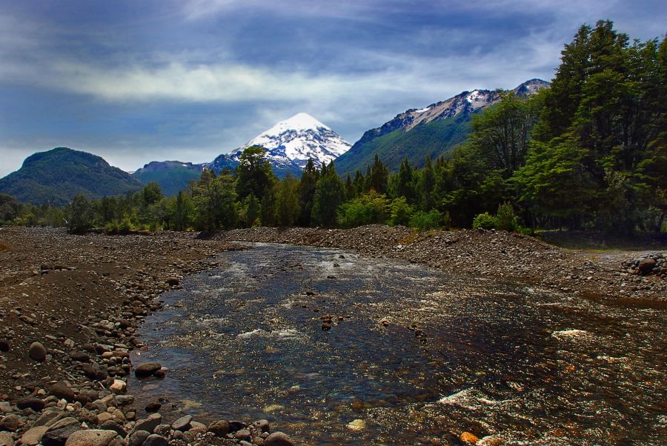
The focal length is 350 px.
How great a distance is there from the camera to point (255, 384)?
8695 millimetres

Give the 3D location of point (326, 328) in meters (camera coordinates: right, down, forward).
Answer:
(-0.25, 3.81, 12.74)

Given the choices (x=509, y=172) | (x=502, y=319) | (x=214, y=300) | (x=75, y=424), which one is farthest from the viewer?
(x=509, y=172)

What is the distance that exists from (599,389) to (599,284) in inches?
488

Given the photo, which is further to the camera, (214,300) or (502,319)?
(214,300)

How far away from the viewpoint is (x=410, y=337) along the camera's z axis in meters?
11.9

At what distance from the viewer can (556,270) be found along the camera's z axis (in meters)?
21.4

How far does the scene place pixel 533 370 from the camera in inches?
368

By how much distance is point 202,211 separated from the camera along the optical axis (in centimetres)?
6969

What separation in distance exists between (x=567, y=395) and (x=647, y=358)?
3.78 m

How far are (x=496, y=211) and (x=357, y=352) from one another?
130 ft

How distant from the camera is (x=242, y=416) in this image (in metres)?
7.27

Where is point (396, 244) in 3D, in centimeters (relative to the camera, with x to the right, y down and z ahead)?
(671, 224, 3738)

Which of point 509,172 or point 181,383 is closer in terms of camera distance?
point 181,383

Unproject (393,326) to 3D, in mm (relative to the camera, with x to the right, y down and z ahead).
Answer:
(2202, 3816, 13023)

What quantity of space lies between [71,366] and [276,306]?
822 centimetres

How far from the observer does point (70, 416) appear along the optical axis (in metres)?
6.31

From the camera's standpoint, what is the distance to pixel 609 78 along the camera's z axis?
33.3 metres

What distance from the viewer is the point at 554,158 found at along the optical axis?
3269 centimetres

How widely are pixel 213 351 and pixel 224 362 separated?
3.18 feet

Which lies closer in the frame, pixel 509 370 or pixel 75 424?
pixel 75 424

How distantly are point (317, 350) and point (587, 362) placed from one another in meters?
7.55

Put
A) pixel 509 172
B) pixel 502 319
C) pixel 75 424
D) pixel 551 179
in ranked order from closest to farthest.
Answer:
pixel 75 424, pixel 502 319, pixel 551 179, pixel 509 172
